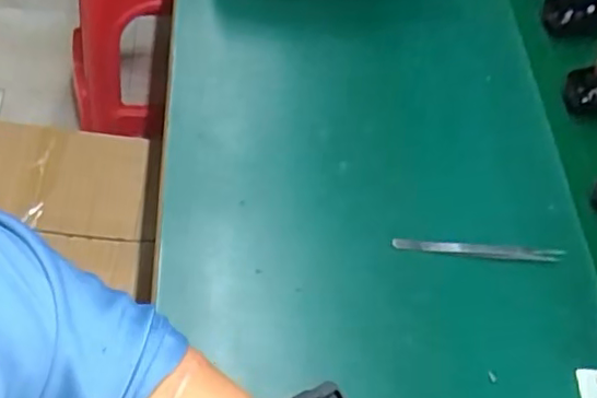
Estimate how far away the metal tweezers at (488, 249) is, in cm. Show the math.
Edge pixels: (391, 243), (562, 258)
Actual size across the view ≈ 13.8 cm
Apparent size = √((562 − 391)² + (258 − 243)²) = 172 px
Focal length ≈ 650 px
Depth = focal length × actual size / apparent size = 650 × 13.8 / 172 = 52.2 cm
